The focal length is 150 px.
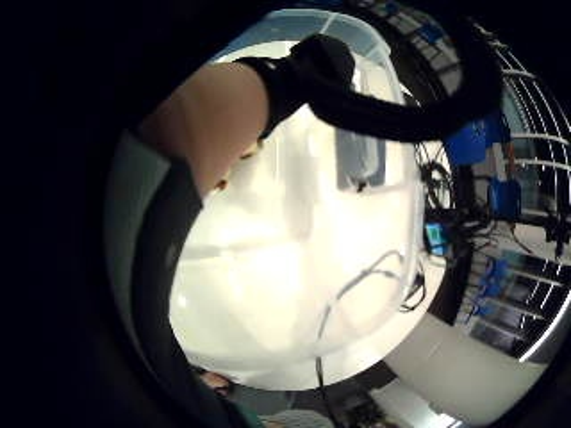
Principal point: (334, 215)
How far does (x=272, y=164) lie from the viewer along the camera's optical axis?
0.653ft

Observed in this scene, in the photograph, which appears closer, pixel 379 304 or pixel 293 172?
pixel 293 172

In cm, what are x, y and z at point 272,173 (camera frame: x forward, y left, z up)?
(20.1, 9.4, 6.3)

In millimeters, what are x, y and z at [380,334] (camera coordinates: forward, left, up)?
(321, -135, -348)

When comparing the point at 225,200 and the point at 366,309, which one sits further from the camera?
the point at 366,309

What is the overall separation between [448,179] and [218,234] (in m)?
0.59

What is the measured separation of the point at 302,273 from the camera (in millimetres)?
229

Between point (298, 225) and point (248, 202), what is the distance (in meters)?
0.09

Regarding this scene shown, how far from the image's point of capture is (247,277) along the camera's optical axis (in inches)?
7.66

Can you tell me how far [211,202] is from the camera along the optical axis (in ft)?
0.55

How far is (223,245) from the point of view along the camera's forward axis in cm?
17.9

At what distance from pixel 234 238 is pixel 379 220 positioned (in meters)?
0.26

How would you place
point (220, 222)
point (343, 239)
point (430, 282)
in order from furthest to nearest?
point (430, 282)
point (343, 239)
point (220, 222)

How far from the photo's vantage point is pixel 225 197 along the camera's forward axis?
17.6 cm

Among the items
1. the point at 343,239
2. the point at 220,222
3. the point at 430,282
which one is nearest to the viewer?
the point at 220,222

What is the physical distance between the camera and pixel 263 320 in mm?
203

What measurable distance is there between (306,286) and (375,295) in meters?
0.17

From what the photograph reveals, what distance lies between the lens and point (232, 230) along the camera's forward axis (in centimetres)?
18.4

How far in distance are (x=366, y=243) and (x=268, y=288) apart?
19.5 cm

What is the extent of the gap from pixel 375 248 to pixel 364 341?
0.28 m

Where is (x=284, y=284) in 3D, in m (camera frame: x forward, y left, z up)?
(0.218, 0.084, -0.115)

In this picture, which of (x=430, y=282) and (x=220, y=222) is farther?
(x=430, y=282)

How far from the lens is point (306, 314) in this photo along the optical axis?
0.769 ft
